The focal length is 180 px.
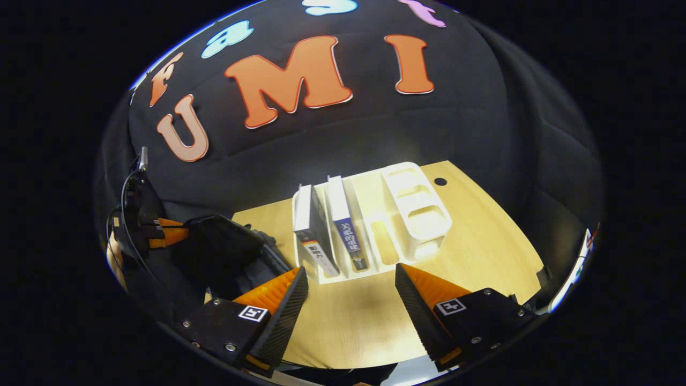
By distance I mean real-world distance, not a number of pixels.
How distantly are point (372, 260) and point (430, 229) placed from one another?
0.204 m

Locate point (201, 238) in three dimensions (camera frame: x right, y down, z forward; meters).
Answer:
(-0.355, 0.118, 0.305)

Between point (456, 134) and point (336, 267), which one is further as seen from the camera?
point (456, 134)

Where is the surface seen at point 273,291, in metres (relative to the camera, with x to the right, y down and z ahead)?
(-0.051, 0.077, 0.098)

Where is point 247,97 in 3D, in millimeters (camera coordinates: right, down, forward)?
(-311, -362, 397)

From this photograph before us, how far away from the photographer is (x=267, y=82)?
37.3 cm

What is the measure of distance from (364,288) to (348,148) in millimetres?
537

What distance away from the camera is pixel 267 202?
0.773 metres

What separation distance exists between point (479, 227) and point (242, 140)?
2.910 ft

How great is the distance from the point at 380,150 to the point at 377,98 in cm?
24.0

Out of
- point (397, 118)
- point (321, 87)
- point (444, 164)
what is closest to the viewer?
point (321, 87)

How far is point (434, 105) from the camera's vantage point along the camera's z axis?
50.2cm

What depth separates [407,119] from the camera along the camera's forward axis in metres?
0.548

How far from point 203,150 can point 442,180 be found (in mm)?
1006

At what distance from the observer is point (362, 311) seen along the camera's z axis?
339 millimetres

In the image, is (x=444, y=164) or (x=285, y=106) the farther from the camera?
(x=444, y=164)

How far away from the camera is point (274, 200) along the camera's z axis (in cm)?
77.2

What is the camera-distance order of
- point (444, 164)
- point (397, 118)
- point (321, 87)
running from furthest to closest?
point (444, 164), point (397, 118), point (321, 87)

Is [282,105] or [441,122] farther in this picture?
[441,122]

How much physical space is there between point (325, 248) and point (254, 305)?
11.38 inches

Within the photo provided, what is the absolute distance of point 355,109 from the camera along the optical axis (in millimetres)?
505

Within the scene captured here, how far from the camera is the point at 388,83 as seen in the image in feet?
1.428

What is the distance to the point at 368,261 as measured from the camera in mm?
456
